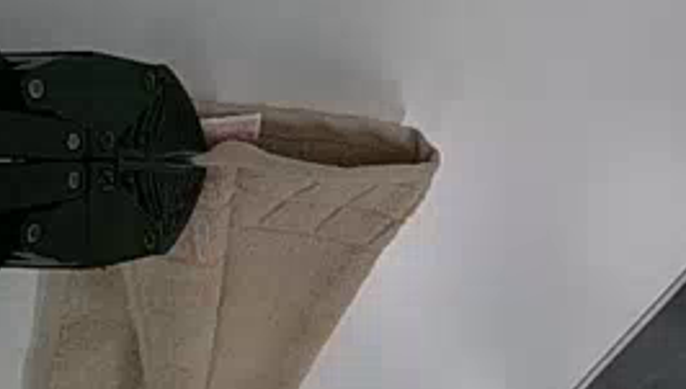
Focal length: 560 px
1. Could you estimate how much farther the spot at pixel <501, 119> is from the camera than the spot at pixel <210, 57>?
81 millimetres, approximately.
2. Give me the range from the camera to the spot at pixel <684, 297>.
Somewhere near 2982 millimetres.
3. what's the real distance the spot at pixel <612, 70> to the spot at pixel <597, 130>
I'd say 44 millimetres.
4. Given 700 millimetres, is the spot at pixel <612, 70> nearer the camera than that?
Yes
